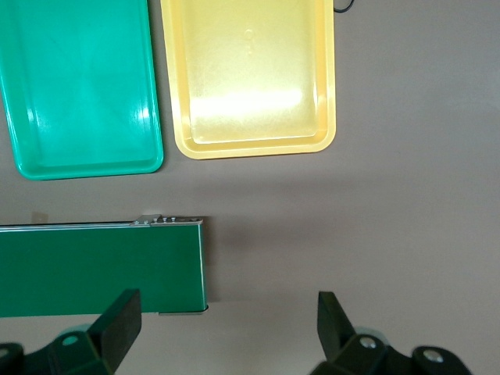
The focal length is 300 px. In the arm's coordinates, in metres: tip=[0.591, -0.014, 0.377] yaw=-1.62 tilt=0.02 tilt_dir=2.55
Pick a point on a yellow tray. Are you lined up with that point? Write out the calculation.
Yellow tray: pixel (251, 64)
Spot straight below the gripper: (246, 194)
Gap right in the image ≈ 0.012 m
Gap up in the image ≈ 0.221 m
Image right, in the arm's axes = (cos(yaw), sin(yaw)) = (cos(-1.62), sin(-1.62)) = (-0.049, -0.999)
Image up, in the arm's axes = (-sin(yaw), cos(yaw)) = (0.999, -0.049)
Move = gap right × image right + gap up × image up = 0.012 × (-0.049, -0.999) + 0.221 × (0.999, -0.049) = (0.220, -0.023) m
New position = tip + move = (0.591, -0.014) + (0.220, -0.023) = (0.811, -0.037) m
Length of the move = √(0.220² + (-0.023)²) = 0.221 m
Lined up (within 0.02 m)? 0.221 ≥ 0.02, so no
